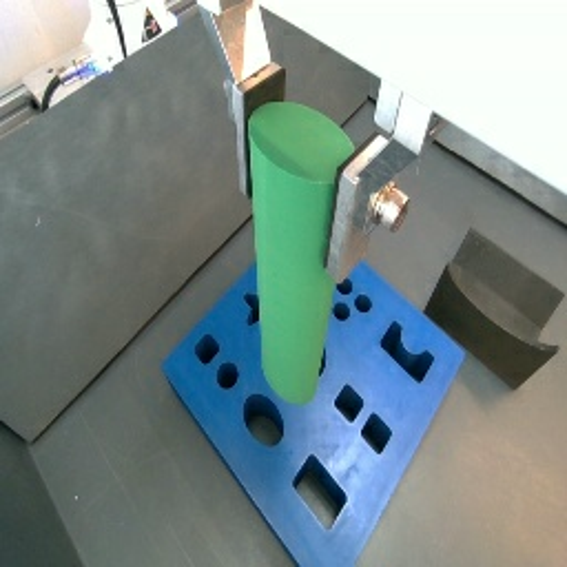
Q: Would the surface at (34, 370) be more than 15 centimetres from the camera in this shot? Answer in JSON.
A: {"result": true}
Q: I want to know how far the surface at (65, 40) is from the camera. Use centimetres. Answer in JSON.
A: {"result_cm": 65.6}
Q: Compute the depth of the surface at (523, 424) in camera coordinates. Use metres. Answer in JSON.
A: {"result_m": 0.379}
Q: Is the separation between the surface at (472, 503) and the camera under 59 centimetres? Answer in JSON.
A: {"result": true}
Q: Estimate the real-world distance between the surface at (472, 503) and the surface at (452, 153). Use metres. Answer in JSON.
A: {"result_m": 0.408}
